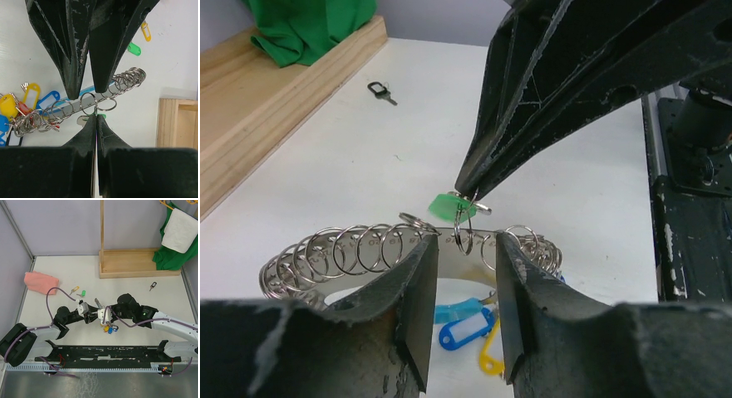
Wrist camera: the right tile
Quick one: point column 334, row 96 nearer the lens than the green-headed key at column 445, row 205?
no
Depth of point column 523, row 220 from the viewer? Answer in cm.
roughly 34.4 cm
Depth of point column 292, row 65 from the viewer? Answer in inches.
roughly 23.8 in
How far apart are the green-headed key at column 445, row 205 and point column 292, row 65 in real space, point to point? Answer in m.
roughly 0.606 m
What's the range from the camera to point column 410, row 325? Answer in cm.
roughly 7.9 cm
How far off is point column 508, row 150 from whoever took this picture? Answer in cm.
roughly 13.1 cm
